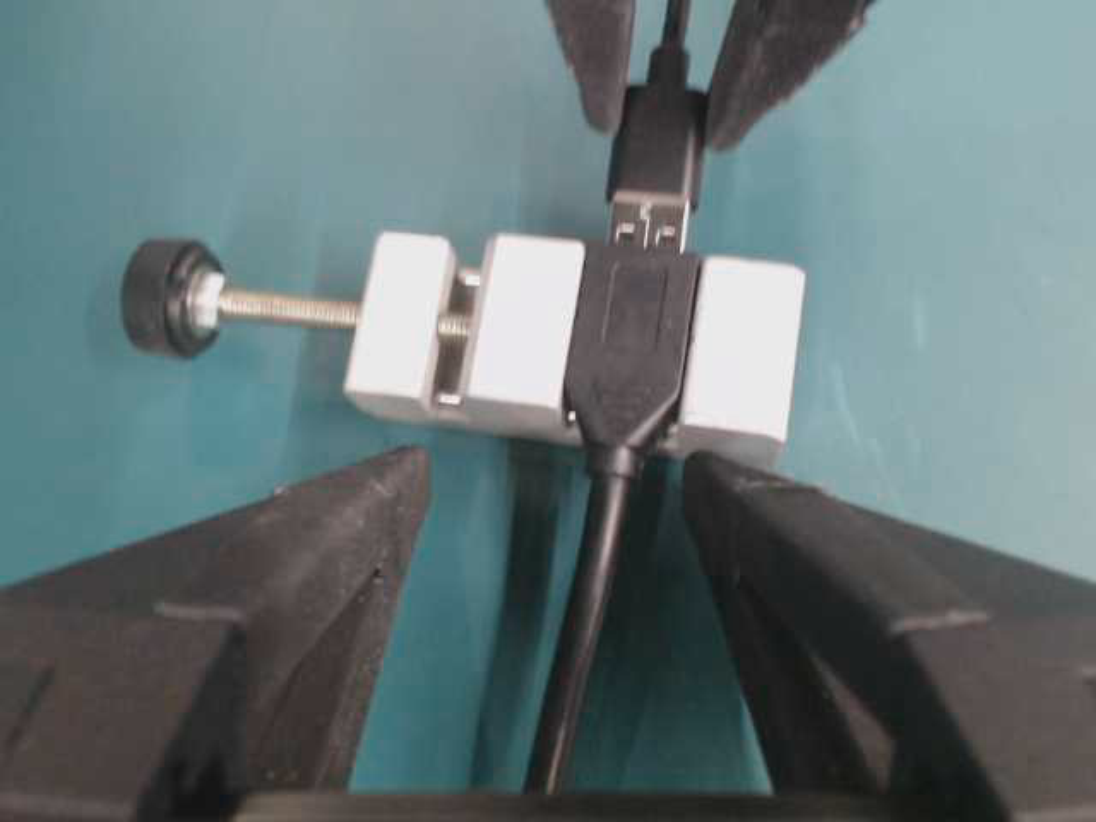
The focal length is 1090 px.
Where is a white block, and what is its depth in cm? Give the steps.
Pixel: (394, 355)
Edge pixels: (385, 417), (414, 234)
Size in pixels = √((414 - 385)² + (417 - 234)²) = 185 px
True size ≈ 2.8 cm
Depth = focal length × true size / size in pixels = 1090 × 2.8 / 185 = 16.5 cm
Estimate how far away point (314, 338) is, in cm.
18.1
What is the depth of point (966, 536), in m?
0.16
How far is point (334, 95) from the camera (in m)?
0.20
